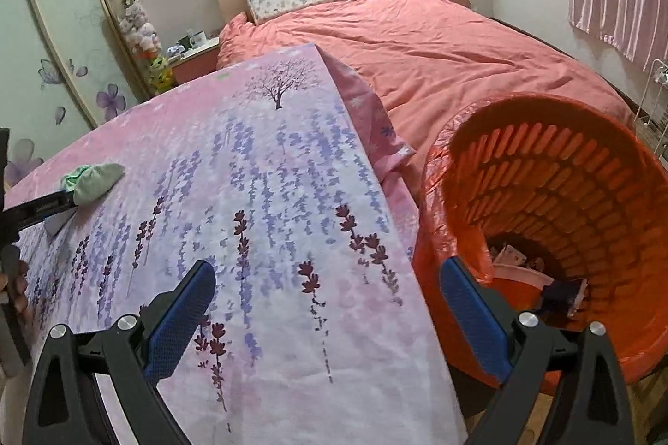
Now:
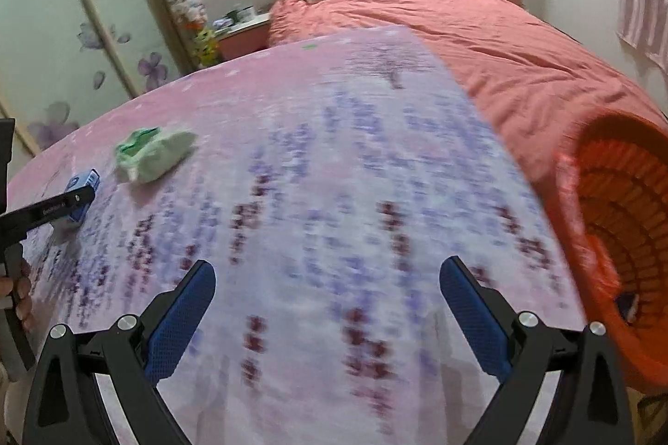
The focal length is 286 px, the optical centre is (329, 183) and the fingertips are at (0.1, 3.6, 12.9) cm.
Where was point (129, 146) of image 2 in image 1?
[74, 177]
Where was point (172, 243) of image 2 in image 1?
[99, 255]
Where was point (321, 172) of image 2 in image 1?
[199, 190]
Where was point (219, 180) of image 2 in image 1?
[132, 204]
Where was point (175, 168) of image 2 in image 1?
[105, 195]
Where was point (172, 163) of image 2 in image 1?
[103, 190]
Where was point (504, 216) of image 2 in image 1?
[341, 215]
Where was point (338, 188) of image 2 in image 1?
[208, 203]
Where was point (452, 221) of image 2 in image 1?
[289, 223]
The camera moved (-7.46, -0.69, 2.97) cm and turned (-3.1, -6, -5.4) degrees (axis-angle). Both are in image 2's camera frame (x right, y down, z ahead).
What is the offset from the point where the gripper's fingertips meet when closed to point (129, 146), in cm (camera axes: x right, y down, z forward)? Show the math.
Match in image 1: (74, 177)
Lens distortion: too large to triangulate
Depth ≈ 24.1 cm
Right of the camera ≈ -20.7 cm
Down from the camera ≈ -3.8 cm
Offset = (right, down, depth) - fingertips = (-20.7, -3.8, 24.1) - (0.1, 3.6, 12.9) = (-20.8, -7.4, 11.2) cm
Between the fingers? no
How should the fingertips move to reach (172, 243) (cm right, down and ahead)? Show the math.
Match in image 1: (99, 255)
Lens distortion: too large to triangulate
Depth ≈ 17.2 cm
Right of the camera ≈ -10.8 cm
Down from the camera ≈ 4.1 cm
Offset = (right, down, depth) - fingertips = (-10.8, 4.1, 17.2) - (0.1, 3.6, 12.9) = (-10.9, 0.5, 4.3) cm
Between the fingers? no
